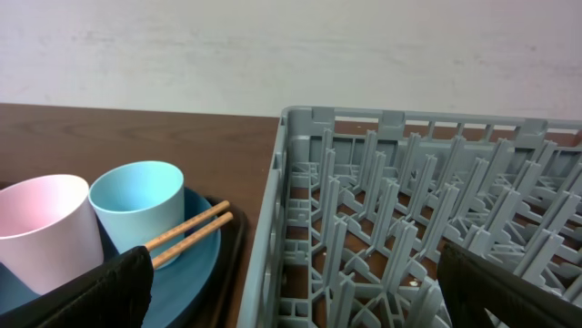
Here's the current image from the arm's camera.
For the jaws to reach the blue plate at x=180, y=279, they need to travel 4.0 inches to the left, 5.6 inches down and 5.2 inches forward.
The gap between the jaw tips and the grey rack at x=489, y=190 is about 15.9 inches.
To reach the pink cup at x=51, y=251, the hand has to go left.
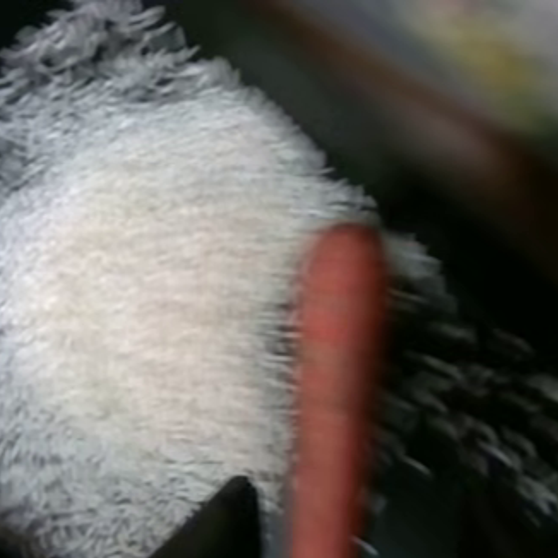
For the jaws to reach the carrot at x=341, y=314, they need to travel 0.1 inches to the left, 0.0 inches up and 2.8 inches forward.
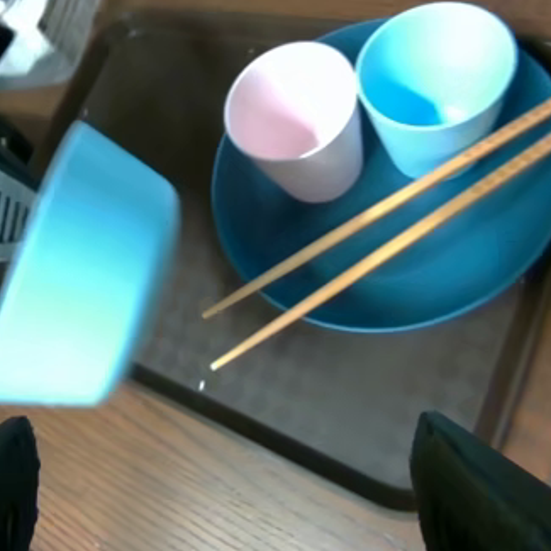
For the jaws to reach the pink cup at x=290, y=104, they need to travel 1.9 inches to the right, 0.7 inches up and 11.2 inches forward.
